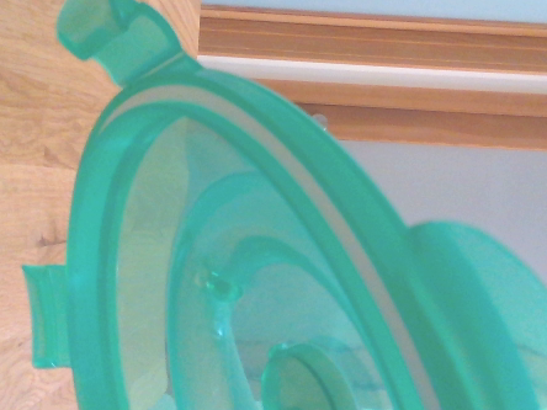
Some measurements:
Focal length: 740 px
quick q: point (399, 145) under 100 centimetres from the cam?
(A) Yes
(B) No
(B) No

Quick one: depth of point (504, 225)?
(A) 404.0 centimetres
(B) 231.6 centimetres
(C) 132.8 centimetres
(B) 231.6 centimetres

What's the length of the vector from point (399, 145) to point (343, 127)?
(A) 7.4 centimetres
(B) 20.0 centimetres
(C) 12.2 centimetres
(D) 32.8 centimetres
(B) 20.0 centimetres

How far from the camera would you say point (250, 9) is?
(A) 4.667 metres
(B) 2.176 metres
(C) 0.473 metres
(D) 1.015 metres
(B) 2.176 metres

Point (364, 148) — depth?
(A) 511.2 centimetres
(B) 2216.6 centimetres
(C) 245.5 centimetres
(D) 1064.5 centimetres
(C) 245.5 centimetres

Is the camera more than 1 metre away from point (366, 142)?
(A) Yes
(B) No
(A) Yes

